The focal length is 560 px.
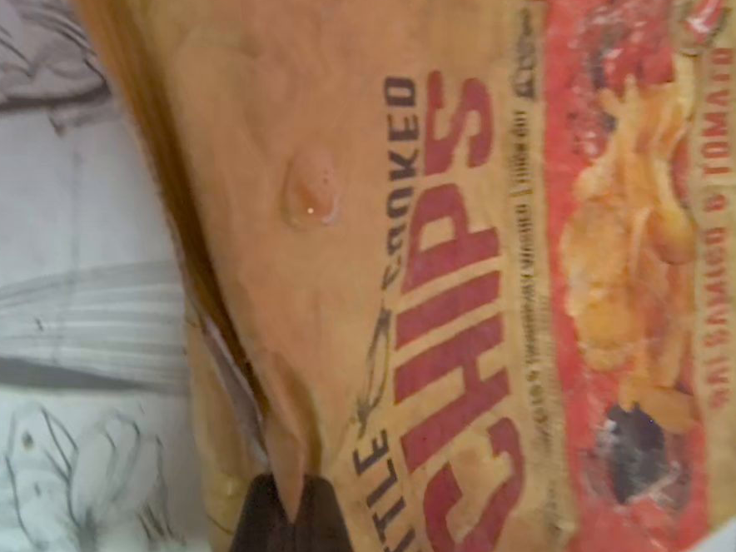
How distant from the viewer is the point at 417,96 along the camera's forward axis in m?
0.130

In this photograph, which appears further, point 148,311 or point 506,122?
point 506,122

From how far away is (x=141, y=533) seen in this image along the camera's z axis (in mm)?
141

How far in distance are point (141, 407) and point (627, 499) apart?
17.2 centimetres

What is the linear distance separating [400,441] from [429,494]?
0.066 feet

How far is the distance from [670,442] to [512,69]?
0.150 meters

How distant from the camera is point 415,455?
0.142 meters

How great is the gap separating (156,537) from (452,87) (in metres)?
0.128

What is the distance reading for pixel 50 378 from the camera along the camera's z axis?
0.120 meters

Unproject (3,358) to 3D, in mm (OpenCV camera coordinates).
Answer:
(-78, 16, 114)

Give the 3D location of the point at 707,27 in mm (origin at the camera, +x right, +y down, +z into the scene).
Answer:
(110, -77, 191)

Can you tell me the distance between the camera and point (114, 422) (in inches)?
5.12

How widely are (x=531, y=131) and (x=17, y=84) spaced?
0.130 meters

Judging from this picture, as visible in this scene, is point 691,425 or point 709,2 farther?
point 691,425

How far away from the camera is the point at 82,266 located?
0.118m

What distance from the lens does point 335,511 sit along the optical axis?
89 mm

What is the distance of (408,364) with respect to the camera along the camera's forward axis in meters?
0.136

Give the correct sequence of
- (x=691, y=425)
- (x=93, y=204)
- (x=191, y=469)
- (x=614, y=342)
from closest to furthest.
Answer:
(x=93, y=204) < (x=191, y=469) < (x=614, y=342) < (x=691, y=425)

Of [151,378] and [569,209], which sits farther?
[569,209]

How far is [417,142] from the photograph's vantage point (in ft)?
0.428

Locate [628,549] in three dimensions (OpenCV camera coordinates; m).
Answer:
(0.087, 0.086, 0.222)

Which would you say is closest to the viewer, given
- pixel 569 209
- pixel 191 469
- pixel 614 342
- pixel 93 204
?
pixel 93 204

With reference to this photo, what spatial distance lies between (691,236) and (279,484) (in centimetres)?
18.3
